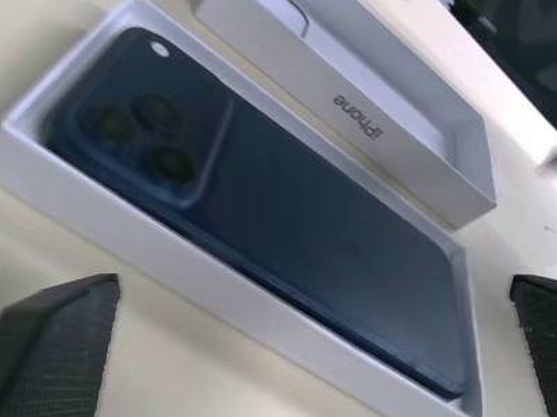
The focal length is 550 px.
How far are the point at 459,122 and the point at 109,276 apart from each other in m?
0.34

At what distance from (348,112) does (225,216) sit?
14.8 centimetres

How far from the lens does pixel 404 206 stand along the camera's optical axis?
10.25 inches

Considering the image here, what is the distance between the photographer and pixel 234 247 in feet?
0.52

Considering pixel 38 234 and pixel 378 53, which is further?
pixel 378 53

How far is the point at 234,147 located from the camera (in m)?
0.19

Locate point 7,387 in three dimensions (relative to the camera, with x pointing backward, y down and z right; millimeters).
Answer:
(-58, 20, -30)

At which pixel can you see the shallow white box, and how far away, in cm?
(225,286), 15.6 cm

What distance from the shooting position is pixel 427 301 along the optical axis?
0.21m

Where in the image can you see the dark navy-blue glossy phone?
[267,207]

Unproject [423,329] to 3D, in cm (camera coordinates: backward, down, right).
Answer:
(-19.5, 4.4, 5.2)

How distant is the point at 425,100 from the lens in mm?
383

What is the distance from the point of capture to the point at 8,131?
0.438ft

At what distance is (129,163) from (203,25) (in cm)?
14.5

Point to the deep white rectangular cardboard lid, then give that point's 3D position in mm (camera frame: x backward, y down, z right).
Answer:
(357, 98), at (-285, -56, 40)

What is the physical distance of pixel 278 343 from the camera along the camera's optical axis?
0.17 metres

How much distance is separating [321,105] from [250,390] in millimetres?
173

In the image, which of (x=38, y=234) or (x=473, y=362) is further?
(x=473, y=362)

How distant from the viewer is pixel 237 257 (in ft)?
0.51
